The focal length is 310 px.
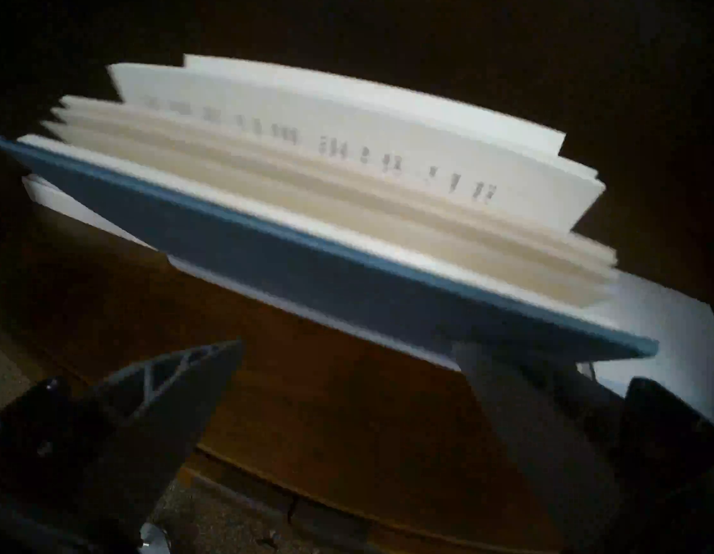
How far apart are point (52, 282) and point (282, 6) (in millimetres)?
322

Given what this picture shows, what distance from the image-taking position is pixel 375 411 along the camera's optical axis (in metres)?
0.201

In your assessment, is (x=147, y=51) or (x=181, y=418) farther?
(x=147, y=51)

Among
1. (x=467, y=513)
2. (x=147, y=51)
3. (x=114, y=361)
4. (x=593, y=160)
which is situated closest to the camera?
(x=467, y=513)

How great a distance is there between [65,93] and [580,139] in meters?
0.584

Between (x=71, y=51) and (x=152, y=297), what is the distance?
363mm

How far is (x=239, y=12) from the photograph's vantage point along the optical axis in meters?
0.251

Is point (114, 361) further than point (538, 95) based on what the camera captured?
No

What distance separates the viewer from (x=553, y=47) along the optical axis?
20.5 centimetres

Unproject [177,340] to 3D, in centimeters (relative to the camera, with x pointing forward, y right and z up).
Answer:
(21.4, -12.9, -4.7)

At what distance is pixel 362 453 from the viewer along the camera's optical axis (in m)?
0.182

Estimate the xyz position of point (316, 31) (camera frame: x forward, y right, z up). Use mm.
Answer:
(249, -36, 220)

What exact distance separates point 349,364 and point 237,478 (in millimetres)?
99

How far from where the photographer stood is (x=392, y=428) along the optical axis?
19.5 centimetres

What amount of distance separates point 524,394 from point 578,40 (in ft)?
0.910

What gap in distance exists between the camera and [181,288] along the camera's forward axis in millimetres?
246

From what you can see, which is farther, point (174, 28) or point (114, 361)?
point (174, 28)

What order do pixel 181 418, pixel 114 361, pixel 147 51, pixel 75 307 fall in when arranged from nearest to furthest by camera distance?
pixel 181 418 → pixel 114 361 → pixel 75 307 → pixel 147 51

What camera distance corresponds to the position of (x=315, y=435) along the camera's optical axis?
186 millimetres

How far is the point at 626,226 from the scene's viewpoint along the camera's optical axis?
11.02 inches

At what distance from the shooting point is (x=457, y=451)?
18.9cm

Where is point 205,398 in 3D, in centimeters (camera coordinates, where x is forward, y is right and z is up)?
(8.7, -4.4, -3.6)

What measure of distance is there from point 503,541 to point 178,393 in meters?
0.194
